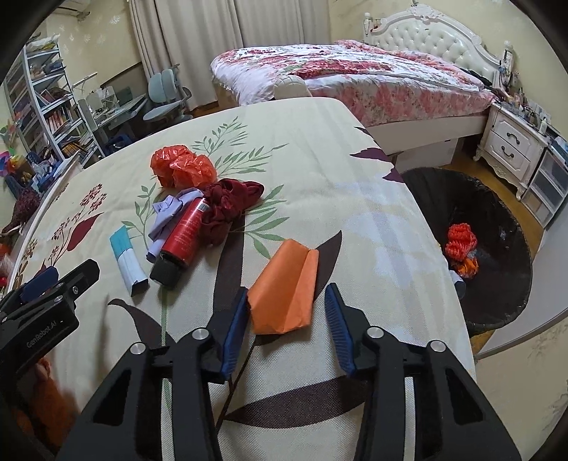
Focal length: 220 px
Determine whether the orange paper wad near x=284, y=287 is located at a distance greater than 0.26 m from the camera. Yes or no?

No.

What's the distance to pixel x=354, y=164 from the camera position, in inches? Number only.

7.9

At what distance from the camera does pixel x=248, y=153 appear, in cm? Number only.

22.8

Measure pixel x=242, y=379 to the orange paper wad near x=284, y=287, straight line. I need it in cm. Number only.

5.7

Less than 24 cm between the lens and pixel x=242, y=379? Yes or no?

Yes.

